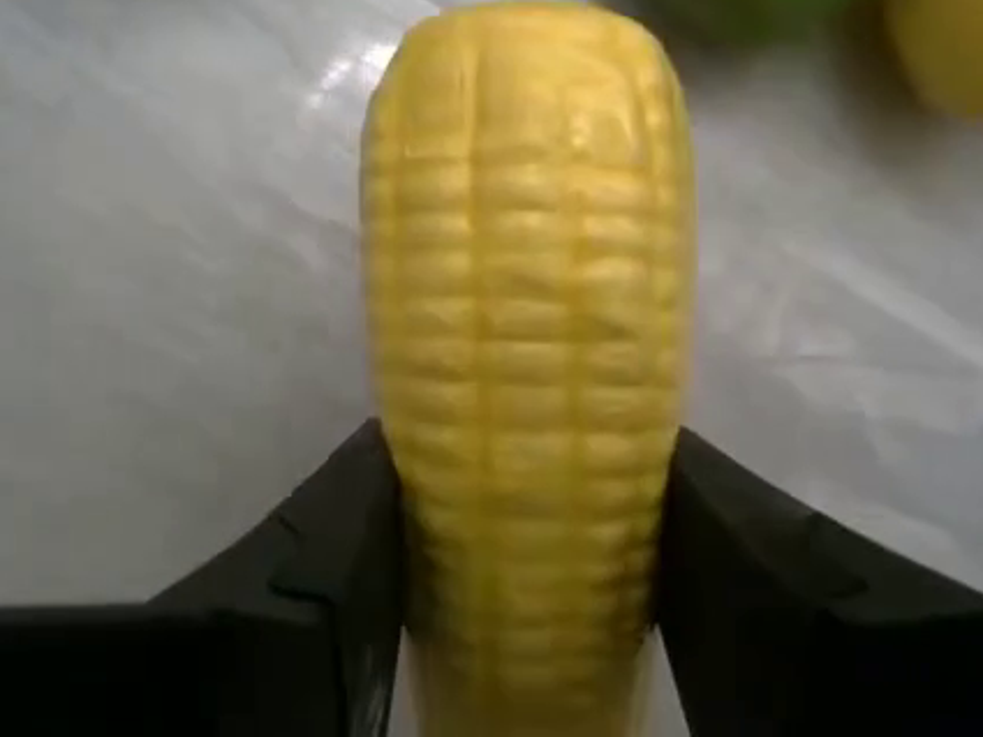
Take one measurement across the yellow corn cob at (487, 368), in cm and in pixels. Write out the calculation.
Actual span ≈ 3.6 cm
Edges: (375, 368), (685, 368)
Apparent span = 685 - 375 = 310 px
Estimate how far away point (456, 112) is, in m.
0.079
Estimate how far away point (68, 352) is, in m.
0.146
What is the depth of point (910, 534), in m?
0.156
